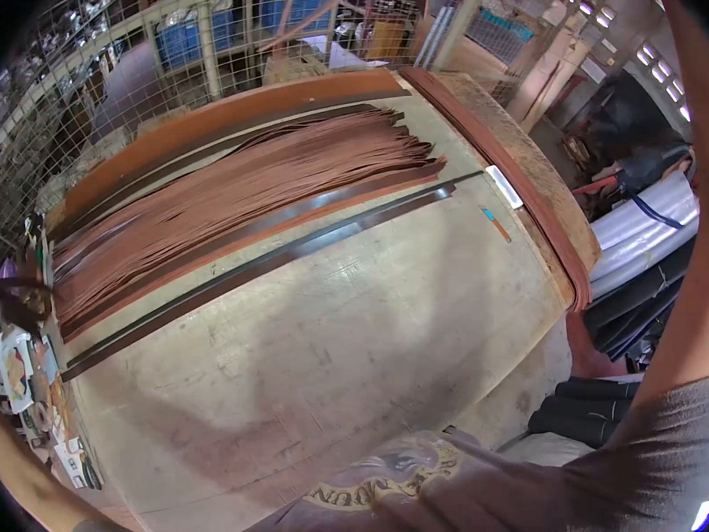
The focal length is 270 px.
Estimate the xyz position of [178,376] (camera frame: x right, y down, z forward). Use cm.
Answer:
(-39.1, 23.7, 47.1)

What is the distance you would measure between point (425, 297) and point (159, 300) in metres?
0.648

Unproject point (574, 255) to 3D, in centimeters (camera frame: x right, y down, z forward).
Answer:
(89.6, -5.4, 84.2)

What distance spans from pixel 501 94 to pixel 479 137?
135.4cm

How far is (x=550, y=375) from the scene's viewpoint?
57.61 inches

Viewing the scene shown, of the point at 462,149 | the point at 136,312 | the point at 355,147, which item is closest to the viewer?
the point at 136,312

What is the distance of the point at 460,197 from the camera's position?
0.785 m

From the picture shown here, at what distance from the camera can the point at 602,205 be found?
1598 millimetres

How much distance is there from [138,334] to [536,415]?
2.281 m

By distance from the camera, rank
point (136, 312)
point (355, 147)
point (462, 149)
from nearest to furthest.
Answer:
point (136, 312)
point (355, 147)
point (462, 149)

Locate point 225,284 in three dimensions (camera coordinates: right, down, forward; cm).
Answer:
(-29.9, 4.0, 58.0)

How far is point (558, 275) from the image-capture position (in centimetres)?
78.4

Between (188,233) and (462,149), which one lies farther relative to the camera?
(462,149)

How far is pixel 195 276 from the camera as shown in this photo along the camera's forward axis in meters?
0.563

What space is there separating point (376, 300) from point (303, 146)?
0.459 metres

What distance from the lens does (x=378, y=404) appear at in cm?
53.9

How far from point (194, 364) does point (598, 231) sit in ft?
8.265

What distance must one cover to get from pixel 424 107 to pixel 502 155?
36.5cm

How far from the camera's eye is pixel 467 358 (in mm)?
603

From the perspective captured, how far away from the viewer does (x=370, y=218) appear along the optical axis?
27.33 inches

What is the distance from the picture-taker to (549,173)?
1.000 metres

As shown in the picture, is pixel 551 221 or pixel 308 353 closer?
pixel 308 353
